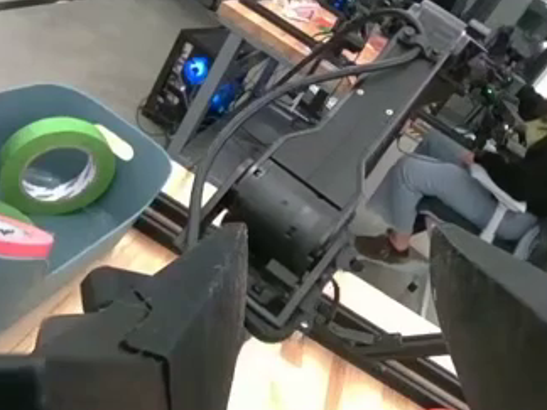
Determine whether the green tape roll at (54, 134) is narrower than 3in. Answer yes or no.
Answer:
No.
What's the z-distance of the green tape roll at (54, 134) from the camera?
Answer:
22in.
